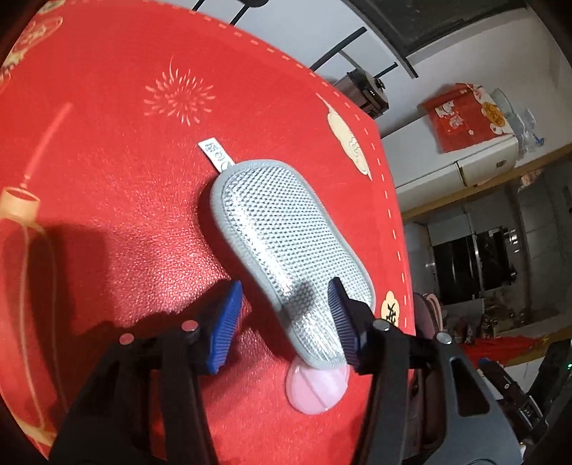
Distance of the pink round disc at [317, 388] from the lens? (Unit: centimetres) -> Approximately 12.8 cm.
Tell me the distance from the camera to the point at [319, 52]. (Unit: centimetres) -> Approximately 90.1 cm.
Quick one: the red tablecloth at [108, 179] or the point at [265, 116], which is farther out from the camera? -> The point at [265, 116].
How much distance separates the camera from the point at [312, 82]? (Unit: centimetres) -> Approximately 27.9 cm.
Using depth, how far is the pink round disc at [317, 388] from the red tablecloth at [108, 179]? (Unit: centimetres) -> Approximately 19.3 cm.
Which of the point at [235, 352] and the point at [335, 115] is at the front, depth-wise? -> The point at [235, 352].
